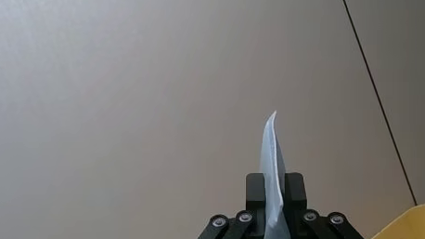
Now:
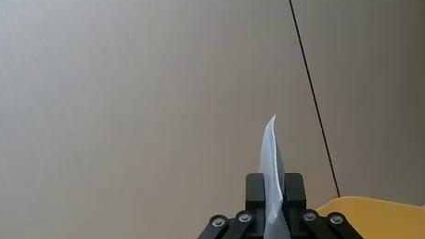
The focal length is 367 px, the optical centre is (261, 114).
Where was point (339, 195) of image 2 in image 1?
[416, 203]
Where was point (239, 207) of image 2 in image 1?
hidden
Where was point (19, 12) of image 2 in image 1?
[101, 56]
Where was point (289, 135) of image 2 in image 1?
[360, 146]
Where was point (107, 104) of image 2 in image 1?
[186, 134]
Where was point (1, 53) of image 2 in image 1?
[89, 97]
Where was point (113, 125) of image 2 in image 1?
[194, 154]
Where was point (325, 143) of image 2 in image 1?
[396, 151]
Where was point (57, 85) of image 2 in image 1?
[140, 121]
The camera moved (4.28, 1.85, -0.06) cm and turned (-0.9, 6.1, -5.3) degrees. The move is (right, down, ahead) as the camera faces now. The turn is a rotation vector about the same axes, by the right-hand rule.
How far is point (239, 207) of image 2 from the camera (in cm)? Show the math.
Same point in image 1: hidden, so can't triangulate
Depth ≈ 51.4 cm
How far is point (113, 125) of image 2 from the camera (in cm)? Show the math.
Same point in image 1: (194, 154)
Lens distortion: small
Without the rotation = (194, 154) rotated by (0.9, -6.1, 5.3) degrees = (150, 141)
Shift in x = 150 - 113 = 37 px
Pixels from centre = 150 - 261 = -111 px
Depth = (focal length * move right - pixels from centre * move ahead) / shift = (367 * 4.28 - (-111) * (-0.06)) / 37 = (1570.76 - 6.66) / 37 = 1564.1 / 37 = 42.3 cm
